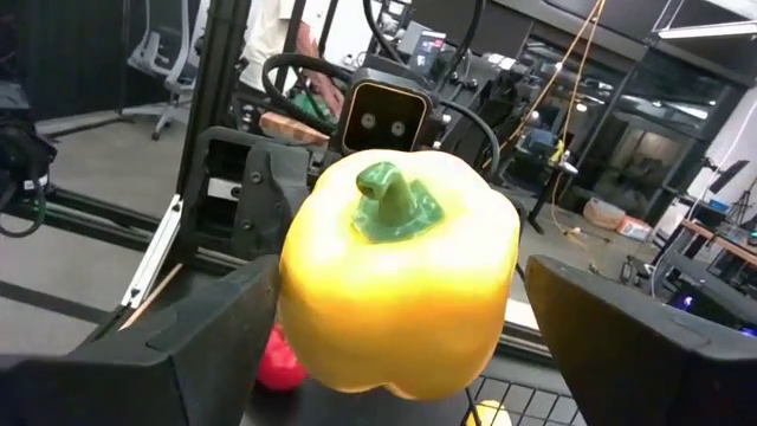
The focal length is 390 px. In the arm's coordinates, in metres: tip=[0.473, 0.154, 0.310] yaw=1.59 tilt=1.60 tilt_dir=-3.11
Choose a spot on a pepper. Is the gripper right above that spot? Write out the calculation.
Pepper: at (399, 269)
Where the gripper would land: (413, 275)
Offset right in the picture ~ -0.006 m
Offset up in the picture ~ -0.010 m
Picture right, in the arm's axes = (cos(yaw), sin(yaw)) = (cos(1.59), sin(1.59)) = (-0.019, 1.000)
Picture up, in the arm's axes = (-sin(yaw), cos(yaw)) = (-1.000, -0.019)
Move = offset right * picture right + offset up * picture up = -0.006 * (-0.019, 1.000) + (-0.010) * (-1.000, -0.019) = (0.010, -0.006) m
New position = tip + move = (0.473, 0.154) + (0.010, -0.006) = (0.483, 0.148) m
Length of the move = sqrt(0.010**2 + (-0.006)**2) = 0.012 m
Lined up (within 0.02 m)? 0.012 < 0.02, so yes
